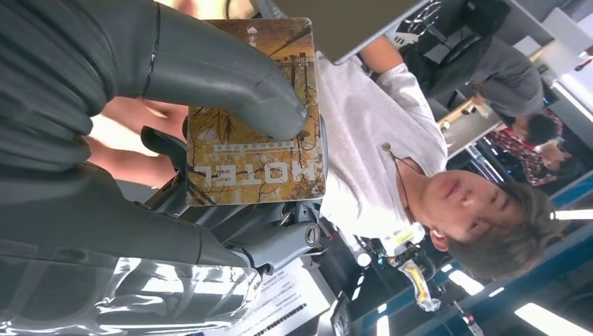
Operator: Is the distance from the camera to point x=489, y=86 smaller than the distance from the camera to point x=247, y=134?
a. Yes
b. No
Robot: b
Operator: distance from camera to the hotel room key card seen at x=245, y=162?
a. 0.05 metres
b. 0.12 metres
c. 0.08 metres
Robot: b
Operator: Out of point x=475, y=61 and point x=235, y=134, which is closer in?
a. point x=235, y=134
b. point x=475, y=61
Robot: a
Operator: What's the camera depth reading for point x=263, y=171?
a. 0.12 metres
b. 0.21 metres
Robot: a
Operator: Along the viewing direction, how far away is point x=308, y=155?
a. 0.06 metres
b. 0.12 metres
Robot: b
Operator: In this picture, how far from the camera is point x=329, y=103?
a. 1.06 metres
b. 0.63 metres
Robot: b
